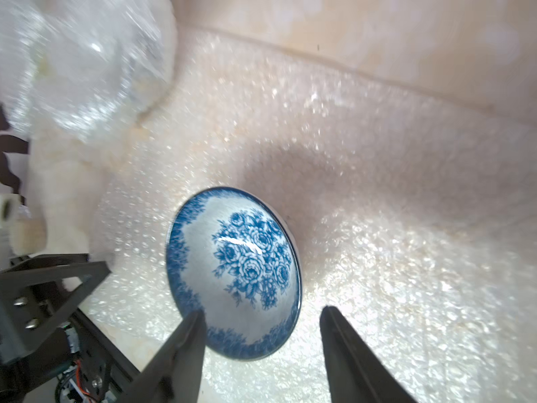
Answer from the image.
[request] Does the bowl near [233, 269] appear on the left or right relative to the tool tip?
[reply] left
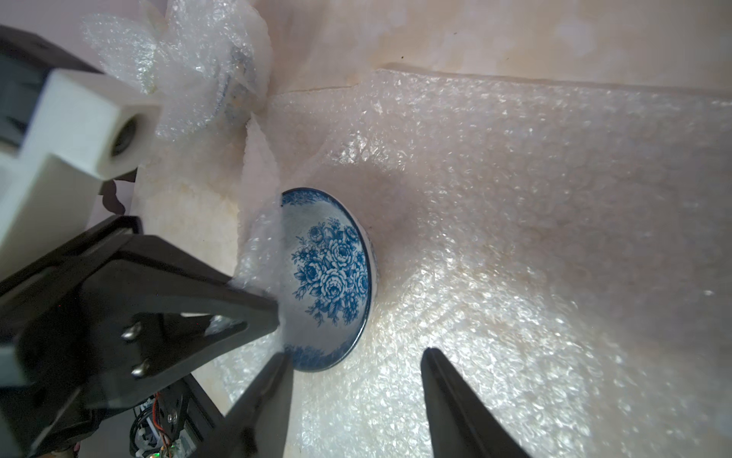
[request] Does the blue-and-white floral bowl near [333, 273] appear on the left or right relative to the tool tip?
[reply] left
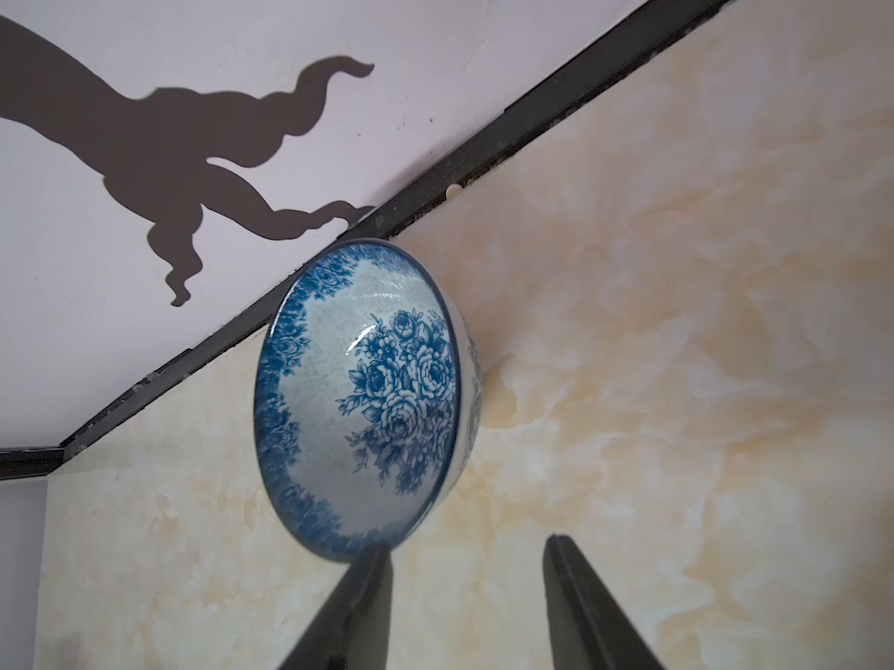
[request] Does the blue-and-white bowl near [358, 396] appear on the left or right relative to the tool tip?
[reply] left
